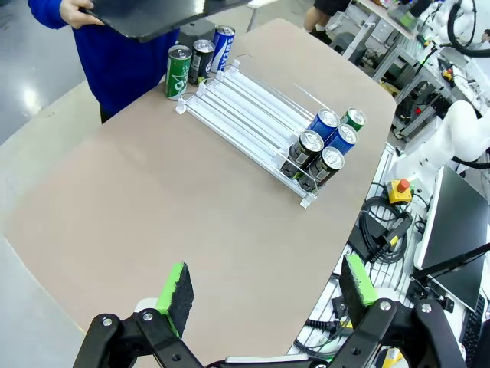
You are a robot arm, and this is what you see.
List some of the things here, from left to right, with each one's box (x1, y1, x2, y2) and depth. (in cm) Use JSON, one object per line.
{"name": "green soda can", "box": [165, 44, 192, 100], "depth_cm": 52.9}
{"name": "white wire rack", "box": [176, 60, 318, 208], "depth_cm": 67.7}
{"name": "black soda can", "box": [188, 39, 215, 85], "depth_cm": 58.1}
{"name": "blue soda can", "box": [211, 25, 235, 73], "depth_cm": 61.2}
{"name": "black soda can", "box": [280, 130, 324, 178], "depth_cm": 52.7}
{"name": "white wire rack", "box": [288, 143, 426, 356], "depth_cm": 77.3}
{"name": "black soda can", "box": [298, 146, 345, 193], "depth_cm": 51.9}
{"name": "blue soda can", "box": [306, 108, 340, 142], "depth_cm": 54.8}
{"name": "blue soda can", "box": [325, 124, 358, 155], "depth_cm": 54.5}
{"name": "green soda can", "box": [341, 107, 366, 131], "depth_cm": 58.2}
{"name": "black monitor", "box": [414, 166, 488, 310], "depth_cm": 87.0}

